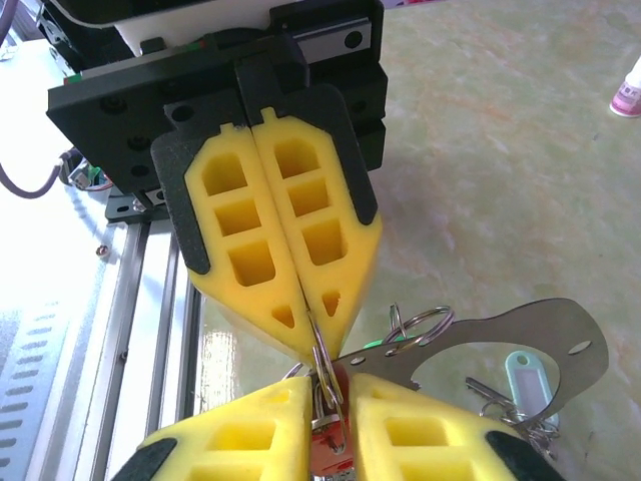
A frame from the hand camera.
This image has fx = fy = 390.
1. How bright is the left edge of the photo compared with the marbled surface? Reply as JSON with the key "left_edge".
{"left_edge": "brighter"}
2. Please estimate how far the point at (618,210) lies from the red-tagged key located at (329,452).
12.4 inches
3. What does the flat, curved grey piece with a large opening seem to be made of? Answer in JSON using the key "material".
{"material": "metal"}
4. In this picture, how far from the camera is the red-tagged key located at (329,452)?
4.1 inches
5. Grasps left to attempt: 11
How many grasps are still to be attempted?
11 grasps
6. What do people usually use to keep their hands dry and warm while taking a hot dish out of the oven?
Oven gloves
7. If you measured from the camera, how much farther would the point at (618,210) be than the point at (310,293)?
8.2 inches
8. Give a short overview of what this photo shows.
Yellow gripper fingers with black mounts meet around a red item with metal rings, above a greenish marbled surface. A flat piece of shaped metal and some keys with a pale tag lie nearby. Metal rails and a slotted panel run along the left side.
